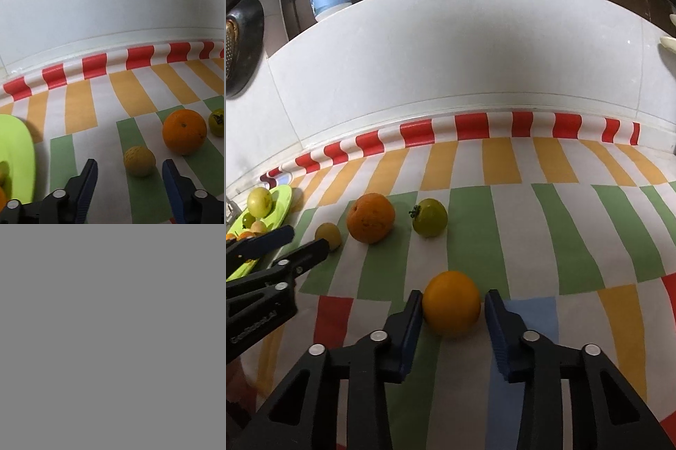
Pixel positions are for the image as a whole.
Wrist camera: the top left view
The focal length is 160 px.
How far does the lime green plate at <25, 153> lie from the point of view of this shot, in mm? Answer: 138 mm or so.
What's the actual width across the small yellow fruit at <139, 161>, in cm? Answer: Maybe 2.7 cm.
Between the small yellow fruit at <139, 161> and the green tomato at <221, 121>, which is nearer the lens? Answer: The small yellow fruit, I think.
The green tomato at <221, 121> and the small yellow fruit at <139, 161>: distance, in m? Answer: 0.093 m or so.
